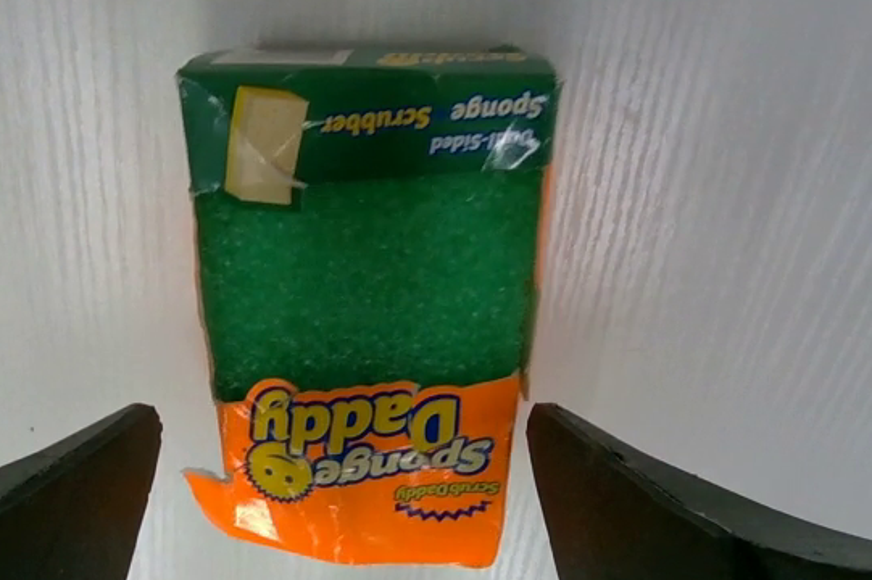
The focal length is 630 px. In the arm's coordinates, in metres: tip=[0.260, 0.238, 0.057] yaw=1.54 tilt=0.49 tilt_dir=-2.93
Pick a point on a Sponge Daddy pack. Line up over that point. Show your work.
Sponge Daddy pack: at (368, 179)
Spot straight below the gripper: (340, 414)
Gap right in the image ~ 0.005 m
Gap up in the image ~ 0.056 m
Image right, in the arm's axes = (cos(yaw), sin(yaw)) = (cos(1.54), sin(1.54)) = (0.031, 1.000)
Image up, in the arm's axes = (-sin(yaw), cos(yaw)) = (-1.000, 0.031)
Move = gap right * image right + gap up * image up = 0.005 * (0.031, 1.000) + 0.056 * (-1.000, 0.031) = (-0.056, 0.007) m
Target = tip + move = (0.260, 0.238) + (-0.056, 0.007) = (0.204, 0.245) m
Distance to move = sqrt((-0.056)**2 + 0.007**2) = 0.056 m
Lined up already (within 0.02 m)? 0.056 >= 0.02, so no
